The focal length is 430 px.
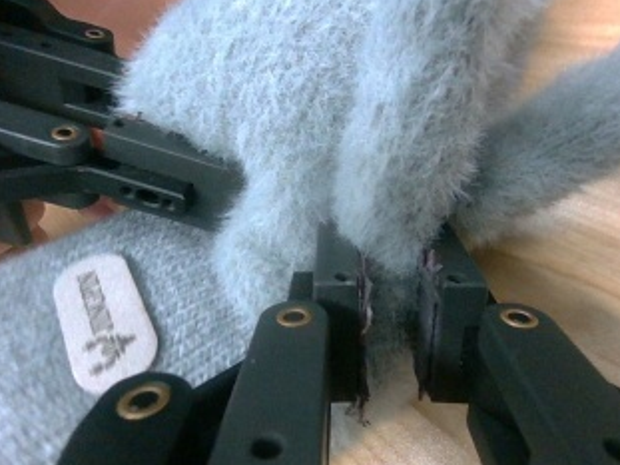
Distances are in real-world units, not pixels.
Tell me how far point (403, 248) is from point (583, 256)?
0.204 ft

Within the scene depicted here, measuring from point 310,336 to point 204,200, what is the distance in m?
0.049

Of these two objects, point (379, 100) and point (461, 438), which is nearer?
point (379, 100)

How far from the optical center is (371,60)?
0.250 ft

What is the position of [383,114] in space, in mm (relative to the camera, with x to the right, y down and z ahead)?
(13, -21, 76)

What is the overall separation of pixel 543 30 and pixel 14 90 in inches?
6.68

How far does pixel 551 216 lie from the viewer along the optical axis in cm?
12.1

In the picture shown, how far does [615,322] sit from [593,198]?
1.40 inches

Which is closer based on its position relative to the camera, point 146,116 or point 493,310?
point 493,310

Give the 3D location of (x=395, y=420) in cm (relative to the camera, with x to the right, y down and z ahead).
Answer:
(2.2, 4.7, 10.8)

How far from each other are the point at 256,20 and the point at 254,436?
7.4 centimetres

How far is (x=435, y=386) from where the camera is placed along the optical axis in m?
0.077

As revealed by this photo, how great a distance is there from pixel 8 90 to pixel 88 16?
109 millimetres

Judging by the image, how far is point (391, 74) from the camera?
0.073 metres

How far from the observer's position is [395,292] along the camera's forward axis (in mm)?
87

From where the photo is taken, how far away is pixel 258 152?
0.300 ft

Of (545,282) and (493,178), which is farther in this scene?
(545,282)

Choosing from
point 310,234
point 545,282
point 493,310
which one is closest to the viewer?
point 493,310

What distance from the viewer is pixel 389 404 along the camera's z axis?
10.5 centimetres

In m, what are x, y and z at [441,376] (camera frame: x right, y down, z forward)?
(0.024, 0.026, 0.076)

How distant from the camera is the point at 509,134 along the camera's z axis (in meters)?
0.087

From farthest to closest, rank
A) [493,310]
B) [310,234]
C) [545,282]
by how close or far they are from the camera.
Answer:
[545,282], [310,234], [493,310]

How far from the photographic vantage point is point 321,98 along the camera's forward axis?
0.084m
